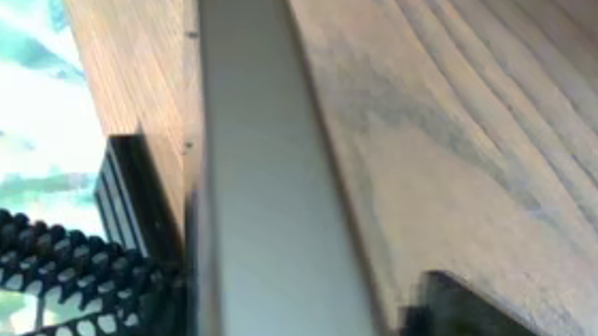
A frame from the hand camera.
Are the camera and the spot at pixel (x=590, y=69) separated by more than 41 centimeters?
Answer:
no
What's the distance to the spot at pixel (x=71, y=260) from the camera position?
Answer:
roughly 12.8 centimeters
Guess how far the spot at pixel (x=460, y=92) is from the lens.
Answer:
roughly 20.8 centimeters
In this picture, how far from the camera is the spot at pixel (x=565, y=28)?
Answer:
roughly 17.8 centimeters
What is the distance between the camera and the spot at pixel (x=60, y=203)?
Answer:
roughly 107.0 centimeters
